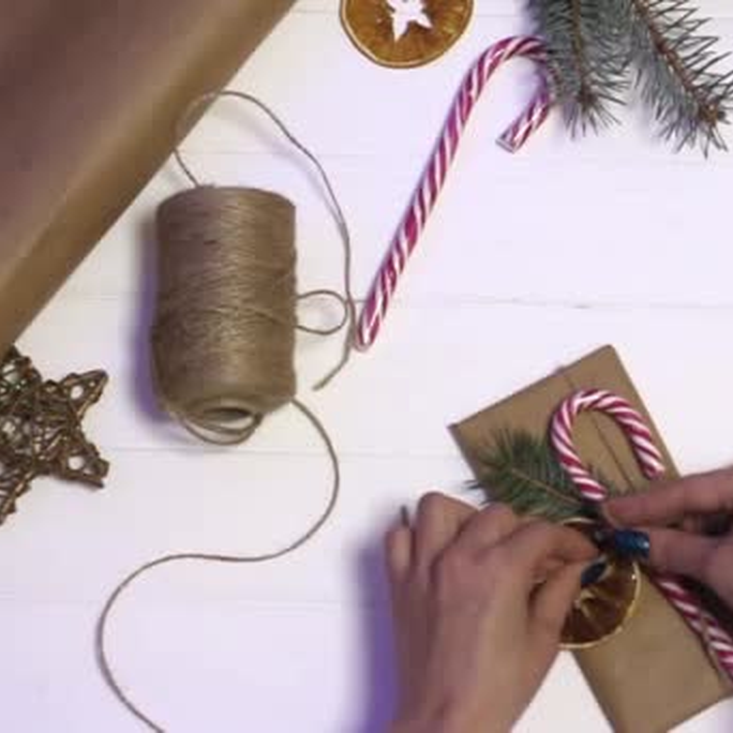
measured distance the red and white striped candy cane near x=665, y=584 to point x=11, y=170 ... 33 centimetres
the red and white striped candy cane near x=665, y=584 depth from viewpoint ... 81 centimetres
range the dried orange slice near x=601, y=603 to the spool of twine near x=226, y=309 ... 20 centimetres
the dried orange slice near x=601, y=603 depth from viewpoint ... 80 centimetres
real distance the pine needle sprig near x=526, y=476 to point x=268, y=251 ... 15 centimetres
